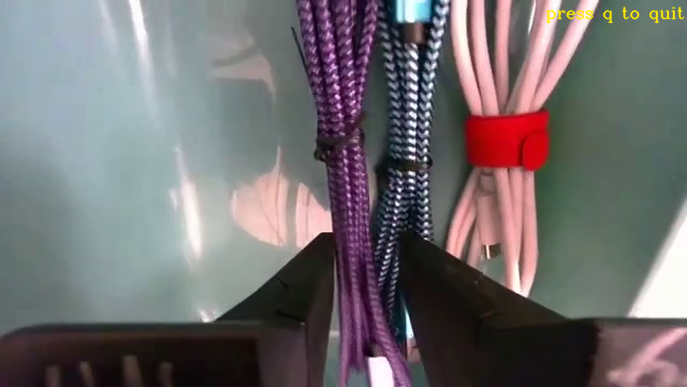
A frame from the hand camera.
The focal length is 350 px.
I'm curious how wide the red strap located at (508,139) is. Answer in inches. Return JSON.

{"value_in": 0.5}

